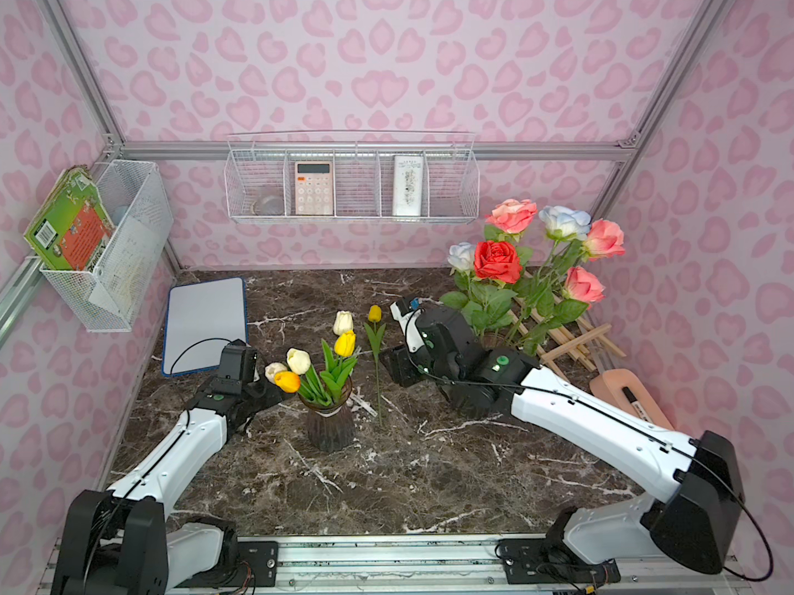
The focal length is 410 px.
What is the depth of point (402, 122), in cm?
94.9
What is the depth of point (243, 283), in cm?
120.3
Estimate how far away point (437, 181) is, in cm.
102.6
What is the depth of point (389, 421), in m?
0.926
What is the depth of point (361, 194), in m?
1.048
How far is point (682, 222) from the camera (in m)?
0.879
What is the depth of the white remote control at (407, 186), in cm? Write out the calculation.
True span ≈ 14.0 cm
Edge pixels: (407, 154), (407, 217)
Apparent span = 217 − 154 = 63 px
Depth = focal length × true span / apparent span = 410 × 14.0 / 63 = 91.1 cm
